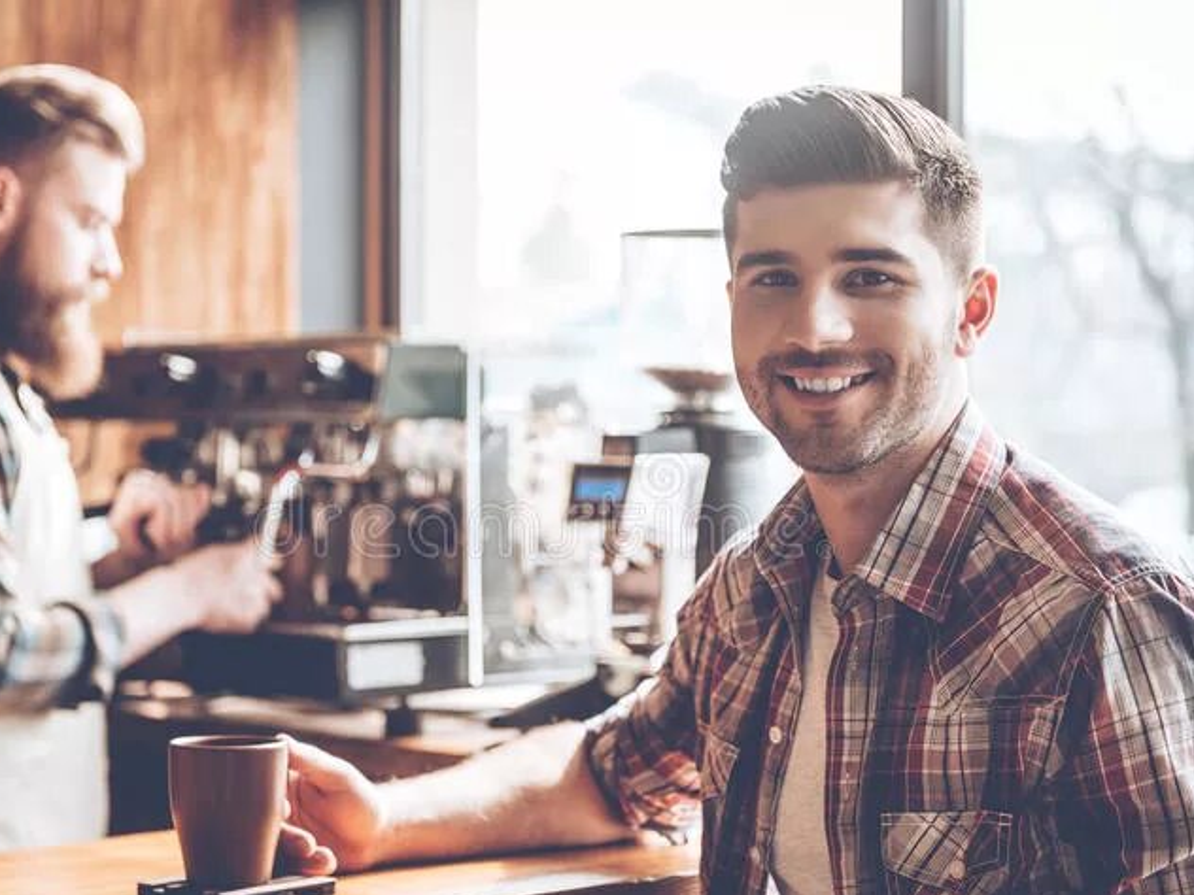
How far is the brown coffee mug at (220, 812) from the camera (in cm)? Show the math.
Edges: (227, 735), (227, 890)
Physical size ≈ 12.8 cm
Apparent size = 890 - 735 = 155 px
Focal length ≈ 1860 px
Depth = focal length × physical size / apparent size = 1860 × 12.8 / 155 = 153.6 cm
